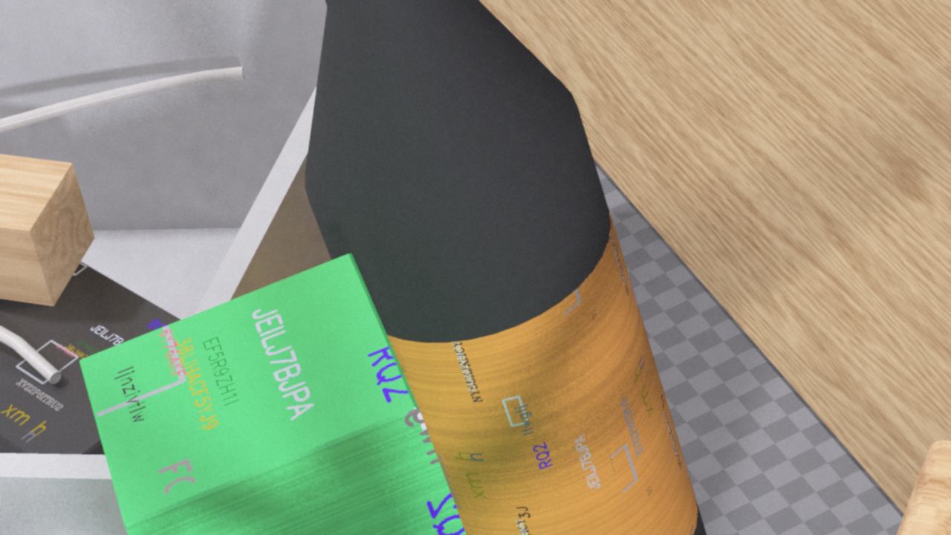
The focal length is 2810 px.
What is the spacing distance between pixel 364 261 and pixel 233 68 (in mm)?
262

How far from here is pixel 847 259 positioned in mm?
1916

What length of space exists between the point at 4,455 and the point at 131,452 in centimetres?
16.0

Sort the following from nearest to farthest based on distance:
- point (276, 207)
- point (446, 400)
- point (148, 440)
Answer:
point (148, 440), point (446, 400), point (276, 207)

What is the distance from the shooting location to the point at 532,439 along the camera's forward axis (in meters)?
0.763

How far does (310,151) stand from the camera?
0.742 meters

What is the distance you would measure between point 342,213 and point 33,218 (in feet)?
0.696

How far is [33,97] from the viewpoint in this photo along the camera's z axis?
1053mm

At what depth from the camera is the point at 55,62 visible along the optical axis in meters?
1.037

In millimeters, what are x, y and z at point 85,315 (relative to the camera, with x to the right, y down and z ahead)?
(-128, 16, 921)

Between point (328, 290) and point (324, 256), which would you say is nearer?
point (328, 290)

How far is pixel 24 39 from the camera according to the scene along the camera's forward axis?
3.392 feet

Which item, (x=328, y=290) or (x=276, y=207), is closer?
(x=328, y=290)

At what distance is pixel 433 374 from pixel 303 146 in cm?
15.6

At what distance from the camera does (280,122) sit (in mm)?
1024

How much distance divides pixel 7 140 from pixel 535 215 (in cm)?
39.9

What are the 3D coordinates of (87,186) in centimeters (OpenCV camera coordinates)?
(-14.9, -3.1, 107.6)

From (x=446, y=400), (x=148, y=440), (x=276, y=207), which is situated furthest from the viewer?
(x=276, y=207)

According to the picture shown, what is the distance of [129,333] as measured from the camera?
907 millimetres

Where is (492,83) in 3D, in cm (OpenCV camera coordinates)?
(0.4, -4.7, 71.6)

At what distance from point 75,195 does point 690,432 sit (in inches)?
8.60

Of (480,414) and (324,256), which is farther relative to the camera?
(324,256)

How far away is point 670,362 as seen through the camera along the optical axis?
3.100 ft
